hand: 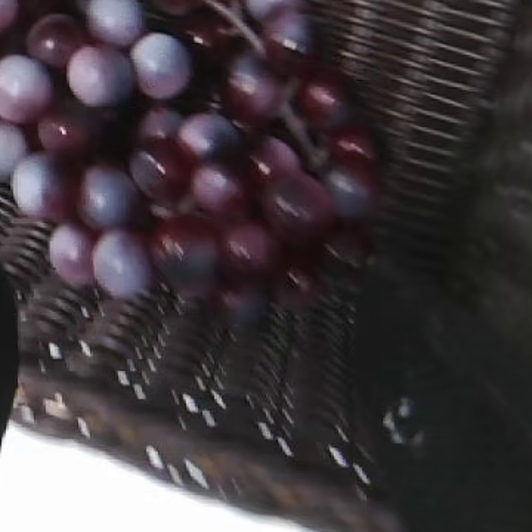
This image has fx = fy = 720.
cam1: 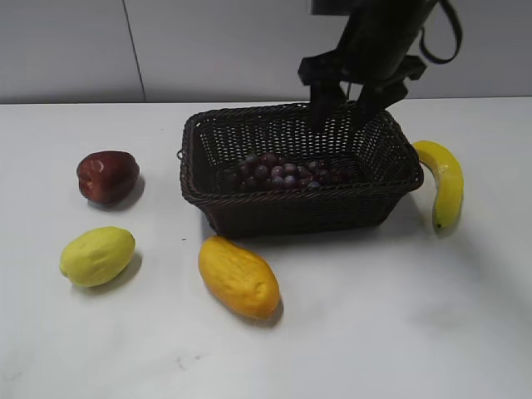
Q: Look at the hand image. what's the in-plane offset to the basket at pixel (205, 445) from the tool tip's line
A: Shift it 5 mm to the right and 58 mm down.
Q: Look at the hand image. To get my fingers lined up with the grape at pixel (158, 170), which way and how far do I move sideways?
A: Roughly 7 mm to the left.
